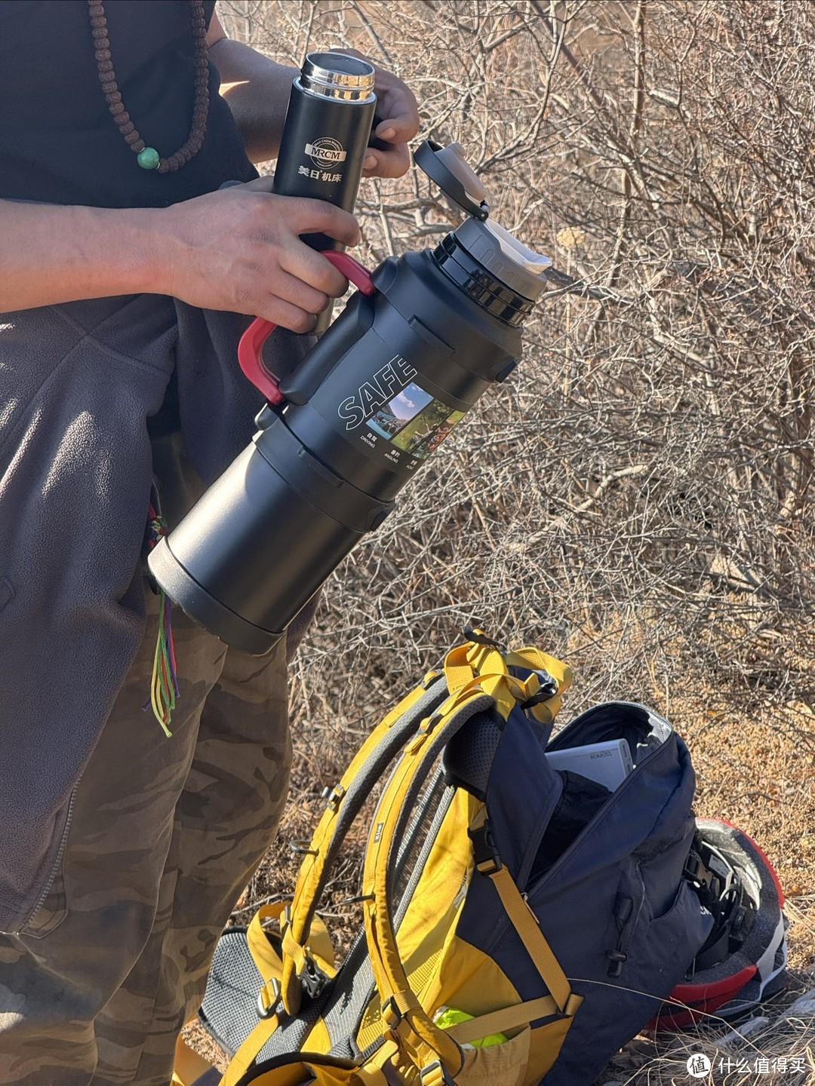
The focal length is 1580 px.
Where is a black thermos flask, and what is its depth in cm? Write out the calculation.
Location: (352, 418)
Edges: (200, 618), (500, 227)
Span in pixels = sqrt((500 - 200)**2 + (618 - 227)**2) = 493 px
Actual span ~ 33.7 cm
Distance from the camera = focal length * actual span / span in pixels = 1580 * 33.7 / 493 = 108.0 cm
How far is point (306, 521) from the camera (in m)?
1.094
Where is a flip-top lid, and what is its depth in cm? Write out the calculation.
Location: (453, 176)
Edges: (422, 143), (488, 214)
Span in pixels = sqrt((488 - 422)**2 + (214 - 143)**2) = 97 px
Actual span ~ 6.5 cm
Distance from the camera = focal length * actual span / span in pixels = 1580 * 6.5 / 97 = 105.9 cm
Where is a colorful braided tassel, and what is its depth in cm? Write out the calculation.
Location: (162, 644)
Edges: (151, 503), (168, 735)
Span in pixels = sqrt((168 - 151)**2 + (735 - 503)**2) = 233 px
Actual span ~ 17.2 cm
Distance from the camera = focal length * actual span / span in pixels = 1580 * 17.2 / 233 = 116.6 cm
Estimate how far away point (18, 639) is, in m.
1.094
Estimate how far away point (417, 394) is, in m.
1.063
